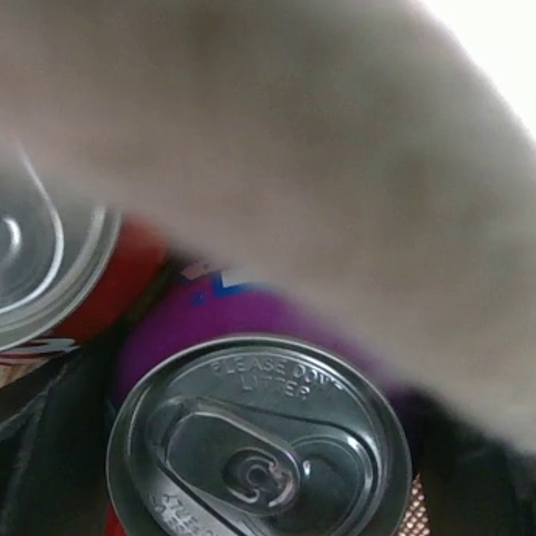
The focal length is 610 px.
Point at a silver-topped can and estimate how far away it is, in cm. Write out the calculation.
Location: (261, 465)
Edges: (116, 425), (403, 511)
Apparent size = sqrt((403 - 116)^2 + (511 - 425)^2) = 300 px
Real size: about 5.3 cm
Distance from the camera = focal length * real size / apparent size = 610 * 5.3 / 300 = 10.8 cm
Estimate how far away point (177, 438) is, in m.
0.106
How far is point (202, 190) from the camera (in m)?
0.118
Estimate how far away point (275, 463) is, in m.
0.104
